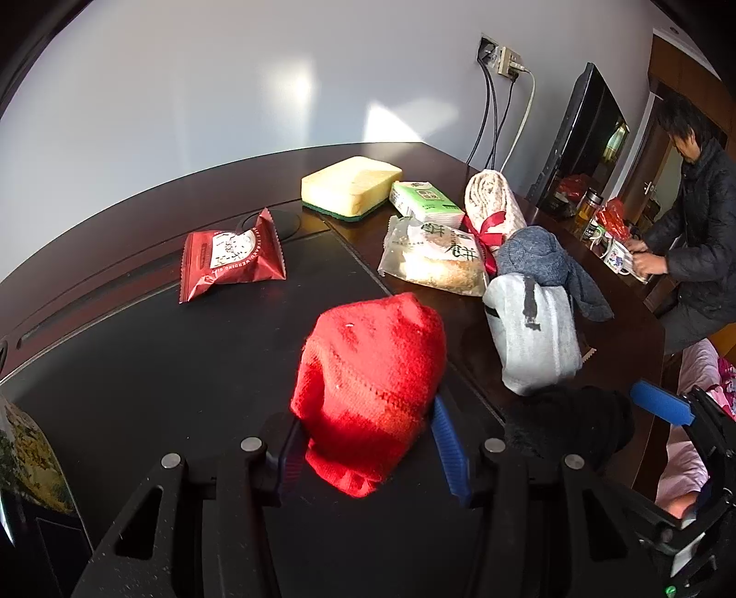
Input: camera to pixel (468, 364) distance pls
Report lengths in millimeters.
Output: 169 mm
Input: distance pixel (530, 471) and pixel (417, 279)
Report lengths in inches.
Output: 6.1 in
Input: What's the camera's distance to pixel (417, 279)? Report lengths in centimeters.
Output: 20.0 cm
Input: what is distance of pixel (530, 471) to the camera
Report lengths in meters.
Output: 0.064 m
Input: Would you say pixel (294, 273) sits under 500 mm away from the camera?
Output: yes
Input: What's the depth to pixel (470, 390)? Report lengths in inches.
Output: 6.2 in
